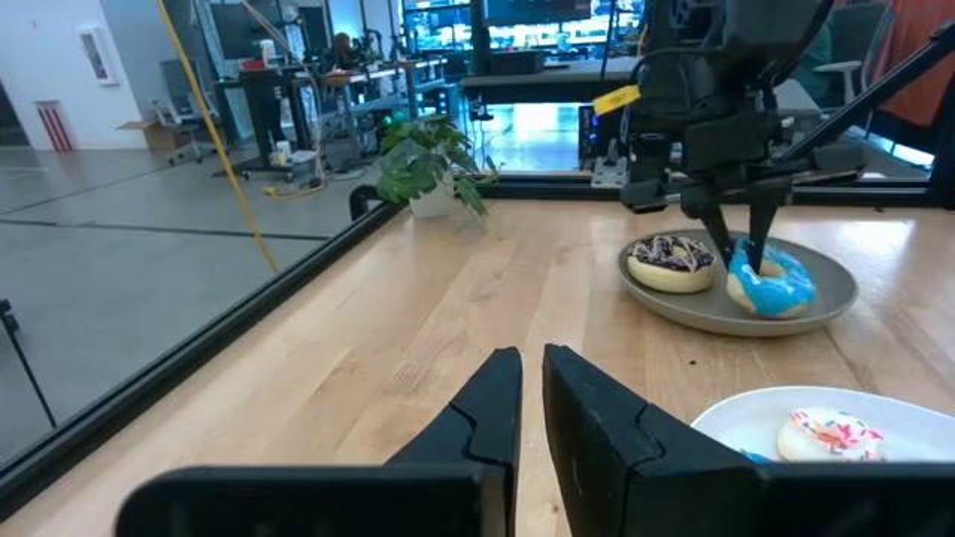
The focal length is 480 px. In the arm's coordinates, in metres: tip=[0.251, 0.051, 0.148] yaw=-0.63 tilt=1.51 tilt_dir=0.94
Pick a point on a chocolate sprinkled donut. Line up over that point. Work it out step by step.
Chocolate sprinkled donut: pixel (673, 261)
Where the gripper would land: below the picture
Gap right in the picture ≈ 0.157 m
Gap up in the picture ≈ 0.308 m
Picture right, in the arm's axes = (cos(yaw), sin(yaw)) = (cos(-0.63), sin(-0.63)) = (0.808, -0.589)
Picture up, in the arm's axes = (-sin(yaw), cos(yaw)) = (0.589, 0.808)
Move = gap right × picture right + gap up × picture up = 0.157 × (0.808, -0.589) + 0.308 × (0.589, 0.808) = (0.308, 0.156) m
New position = tip + move = (0.251, 0.051) + (0.308, 0.156) = (0.559, 0.207) m
Length of the move = √(0.308² + 0.156²) = 0.345 m
Lined up before moving (within 0.02 m)? 0.345 ≥ 0.02, so no
